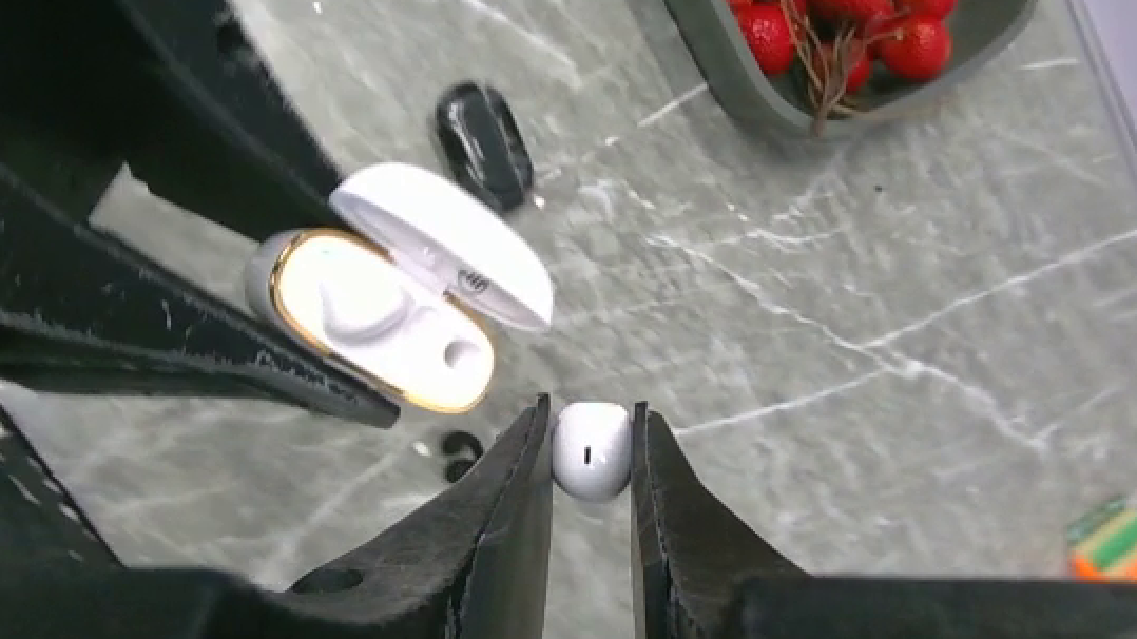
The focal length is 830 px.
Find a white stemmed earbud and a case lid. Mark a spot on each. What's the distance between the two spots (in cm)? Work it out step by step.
White stemmed earbud: pixel (591, 441), depth ≈ 14.2 cm
Case lid: pixel (441, 235), depth ≈ 15.8 cm
Gap across the image ≈ 4.7 cm
Depth gap = 15.8 - 14.2 = 1.6 cm
Distance = √(gap across the image² + depth gap²) = √(4.7² + 1.6²) = 5.0 cm
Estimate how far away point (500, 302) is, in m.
0.179
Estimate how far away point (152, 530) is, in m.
0.365
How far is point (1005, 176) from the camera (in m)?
0.599
